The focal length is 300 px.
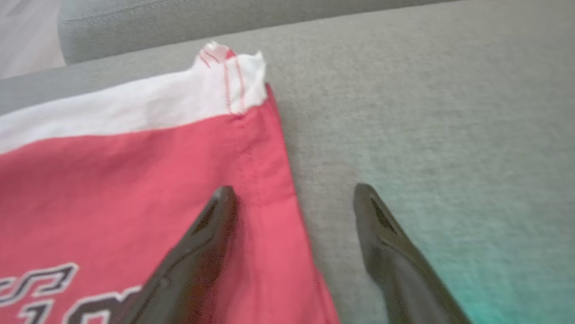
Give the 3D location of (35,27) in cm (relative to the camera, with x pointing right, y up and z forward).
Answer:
(-105.3, 56.1, 122.2)

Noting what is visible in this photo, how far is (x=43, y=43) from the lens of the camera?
1.120 m

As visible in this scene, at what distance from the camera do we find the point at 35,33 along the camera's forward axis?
1187mm

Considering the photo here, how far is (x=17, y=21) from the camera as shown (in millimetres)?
1311

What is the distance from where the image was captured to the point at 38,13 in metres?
1.307

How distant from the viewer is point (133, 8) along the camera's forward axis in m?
0.334

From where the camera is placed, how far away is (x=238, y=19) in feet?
1.094

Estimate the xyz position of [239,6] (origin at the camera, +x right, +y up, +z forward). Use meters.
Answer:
(-0.052, 0.168, 0.327)

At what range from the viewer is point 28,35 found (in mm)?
1197

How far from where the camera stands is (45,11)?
129.8 cm

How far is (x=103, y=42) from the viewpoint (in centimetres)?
35.3
